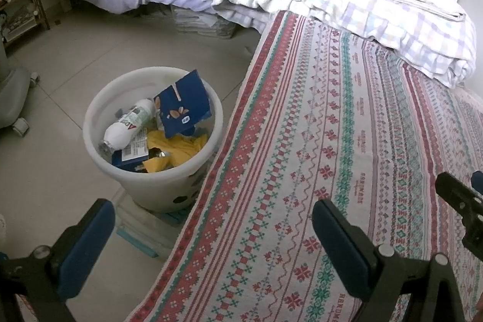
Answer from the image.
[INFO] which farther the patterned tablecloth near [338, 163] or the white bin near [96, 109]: white bin
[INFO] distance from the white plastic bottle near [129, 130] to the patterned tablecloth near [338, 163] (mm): 272
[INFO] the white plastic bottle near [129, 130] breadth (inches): 1.4
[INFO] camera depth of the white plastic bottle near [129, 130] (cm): 31.5
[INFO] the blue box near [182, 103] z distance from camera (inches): 12.6
